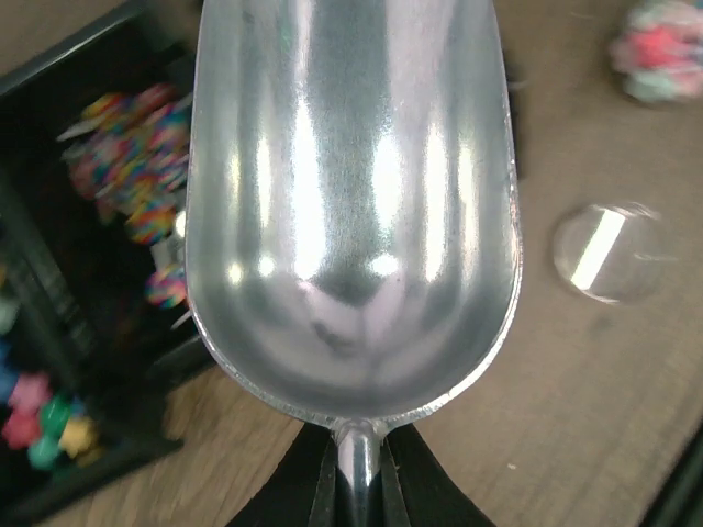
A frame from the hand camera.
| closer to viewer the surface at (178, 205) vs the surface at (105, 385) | the surface at (105, 385) |
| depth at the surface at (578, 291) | 11.0 inches |
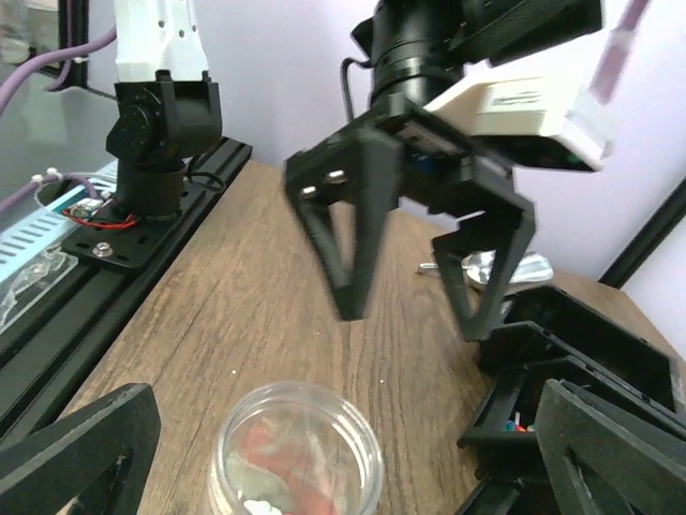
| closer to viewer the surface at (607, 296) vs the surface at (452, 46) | the surface at (452, 46) |
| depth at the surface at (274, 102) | 26.6 inches |
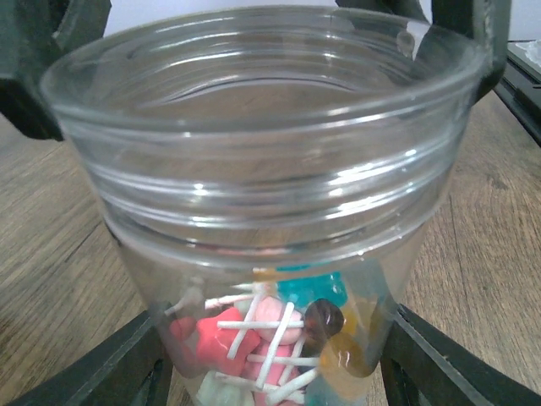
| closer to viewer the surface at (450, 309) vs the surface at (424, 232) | the surface at (450, 309) |
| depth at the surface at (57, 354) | 5.7 inches |
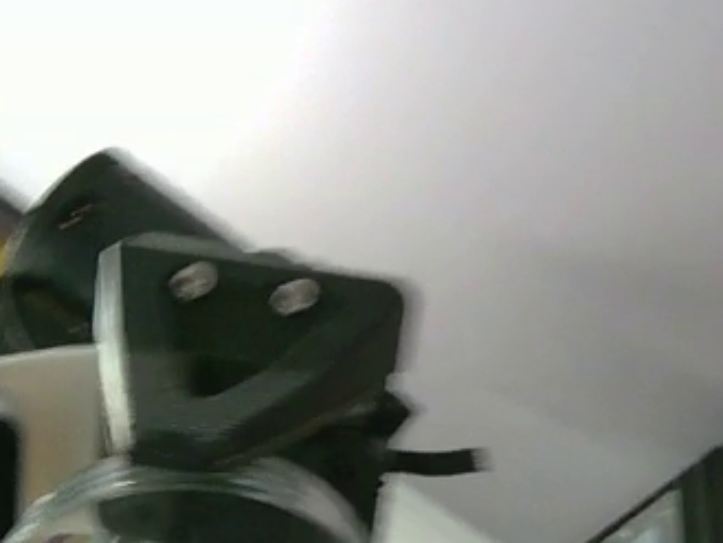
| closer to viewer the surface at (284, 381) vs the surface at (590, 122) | the surface at (284, 381) |
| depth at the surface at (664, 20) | 26.0 inches |
